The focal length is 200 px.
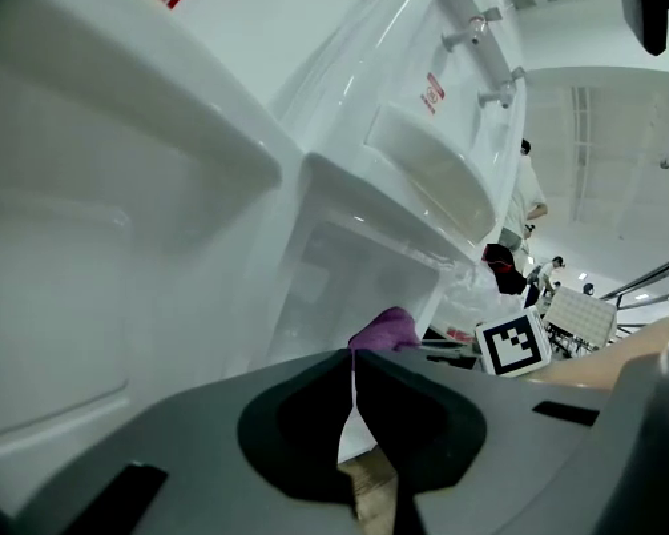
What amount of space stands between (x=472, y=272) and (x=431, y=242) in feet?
1.218

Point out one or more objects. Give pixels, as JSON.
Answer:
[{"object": "purple cloth", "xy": [383, 329]}]

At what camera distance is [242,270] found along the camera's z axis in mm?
111

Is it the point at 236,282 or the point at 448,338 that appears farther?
the point at 448,338

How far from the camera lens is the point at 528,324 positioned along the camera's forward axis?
0.153 meters

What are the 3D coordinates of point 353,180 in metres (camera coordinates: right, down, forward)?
(0.011, -0.056, 0.120)

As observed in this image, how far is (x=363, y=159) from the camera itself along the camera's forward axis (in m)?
0.114

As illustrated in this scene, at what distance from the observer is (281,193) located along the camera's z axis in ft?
0.340

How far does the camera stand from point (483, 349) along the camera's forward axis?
0.580ft

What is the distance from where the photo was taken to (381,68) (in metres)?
0.102

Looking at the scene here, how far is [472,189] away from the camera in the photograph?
13.8 centimetres

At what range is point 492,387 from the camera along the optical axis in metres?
0.055

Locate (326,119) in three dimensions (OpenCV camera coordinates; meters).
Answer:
(-0.006, -0.088, 0.101)

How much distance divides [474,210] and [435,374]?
0.533 ft

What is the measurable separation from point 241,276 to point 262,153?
0.222 ft

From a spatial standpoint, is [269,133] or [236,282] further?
[236,282]

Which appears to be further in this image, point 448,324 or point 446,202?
point 448,324

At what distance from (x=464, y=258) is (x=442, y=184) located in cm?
14.9
